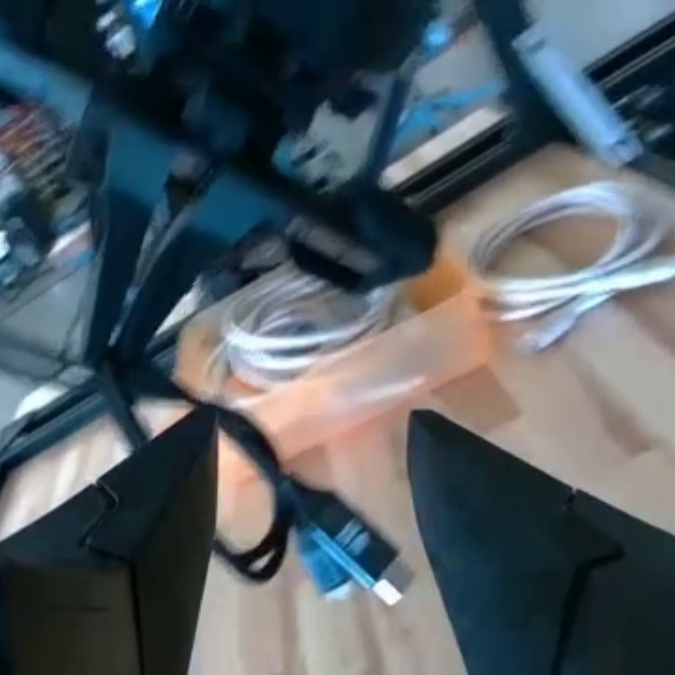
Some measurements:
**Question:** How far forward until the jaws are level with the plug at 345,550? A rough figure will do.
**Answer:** Still 0.09 metres.

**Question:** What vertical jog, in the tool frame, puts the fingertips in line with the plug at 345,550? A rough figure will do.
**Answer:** Go 0.09 metres down.

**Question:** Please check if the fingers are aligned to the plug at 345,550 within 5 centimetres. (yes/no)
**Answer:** no

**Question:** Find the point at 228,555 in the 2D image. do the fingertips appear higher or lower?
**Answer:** In the 2D image, the fingertips appear higher than the point at 228,555.

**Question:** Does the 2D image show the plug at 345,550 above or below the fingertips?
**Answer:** In the 2D image, the plug at 345,550 is below the fingertips.

